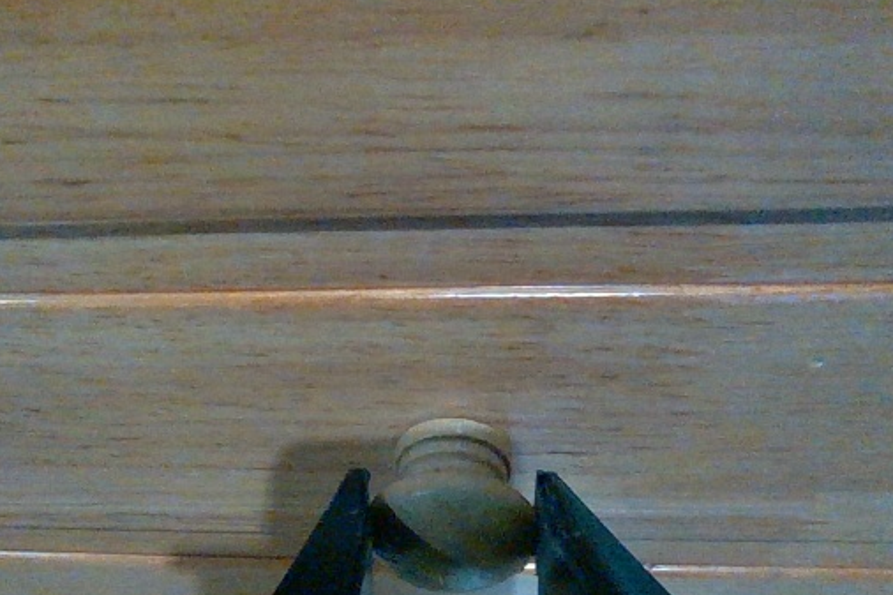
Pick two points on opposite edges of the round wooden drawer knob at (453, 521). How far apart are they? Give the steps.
True size ≈ 2.4 cm
Opposite edges: (453, 419), (453, 590)
Apparent size = 590 − 419 = 171 px
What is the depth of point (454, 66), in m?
0.064
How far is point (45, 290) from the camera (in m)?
0.090
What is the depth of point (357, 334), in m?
0.091
